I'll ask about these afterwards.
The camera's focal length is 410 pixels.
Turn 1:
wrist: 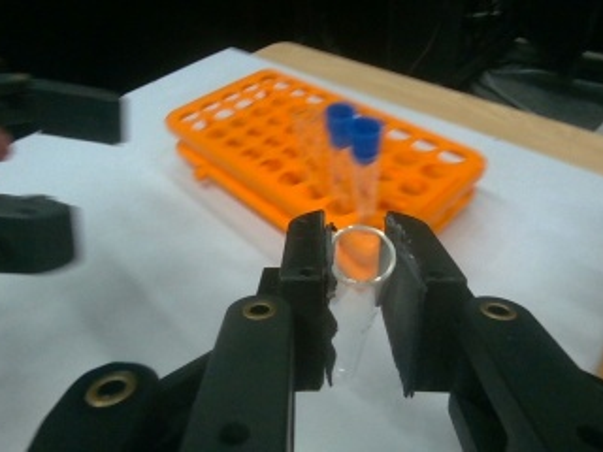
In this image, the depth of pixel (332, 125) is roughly 201 millimeters.
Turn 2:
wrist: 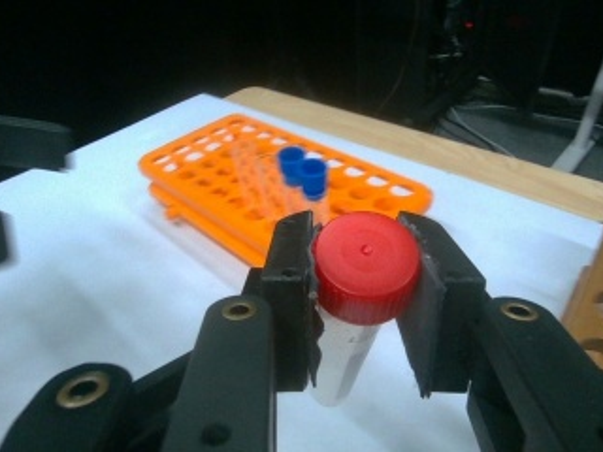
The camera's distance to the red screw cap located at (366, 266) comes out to 75 millimeters.
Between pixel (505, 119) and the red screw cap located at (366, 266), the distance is 1980 millimeters.
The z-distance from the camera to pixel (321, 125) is 548 millimeters.
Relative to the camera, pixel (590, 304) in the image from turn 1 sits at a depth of 240 millimeters.
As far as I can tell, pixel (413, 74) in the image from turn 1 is 1529 millimeters from the camera.
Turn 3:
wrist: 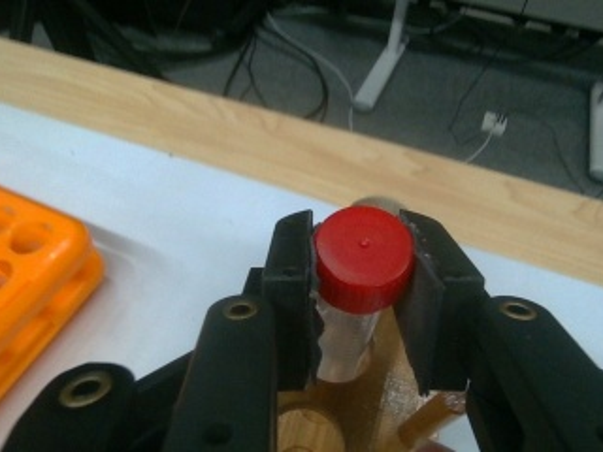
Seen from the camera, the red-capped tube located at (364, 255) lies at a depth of 79 millimeters.
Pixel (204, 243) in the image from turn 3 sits 245 millimeters from the camera.
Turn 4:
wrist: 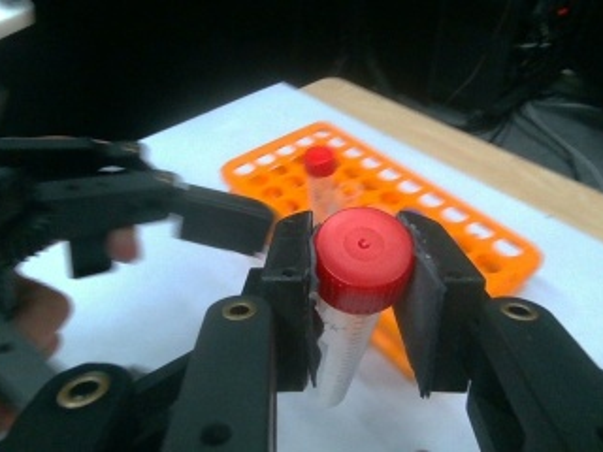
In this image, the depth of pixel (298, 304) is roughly 71 millimeters.
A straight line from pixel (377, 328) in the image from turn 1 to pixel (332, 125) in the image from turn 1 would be 123 millimeters long.
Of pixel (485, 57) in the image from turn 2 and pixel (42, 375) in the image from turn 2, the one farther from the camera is pixel (485, 57) in the image from turn 2.
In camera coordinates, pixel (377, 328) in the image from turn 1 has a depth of 244 millimeters.
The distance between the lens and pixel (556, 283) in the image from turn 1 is 254 millimeters.
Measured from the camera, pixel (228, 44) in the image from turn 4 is 1204 millimeters away.
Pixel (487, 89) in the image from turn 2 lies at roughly 2021 millimeters from the camera.
